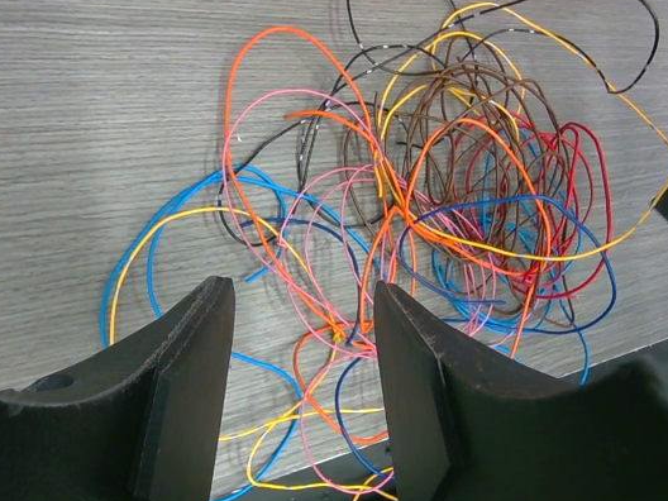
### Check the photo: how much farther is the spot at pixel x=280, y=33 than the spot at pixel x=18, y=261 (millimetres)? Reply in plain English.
Around 50 millimetres deeper.

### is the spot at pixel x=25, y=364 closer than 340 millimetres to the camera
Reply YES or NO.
YES.

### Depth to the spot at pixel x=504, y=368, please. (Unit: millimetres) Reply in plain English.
Roughly 84 millimetres.

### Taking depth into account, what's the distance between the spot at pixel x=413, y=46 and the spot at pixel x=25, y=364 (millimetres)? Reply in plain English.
254 millimetres

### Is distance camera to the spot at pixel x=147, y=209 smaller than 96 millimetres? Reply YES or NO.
NO.

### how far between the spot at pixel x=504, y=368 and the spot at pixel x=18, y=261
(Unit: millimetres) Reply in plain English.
That's roughly 197 millimetres.

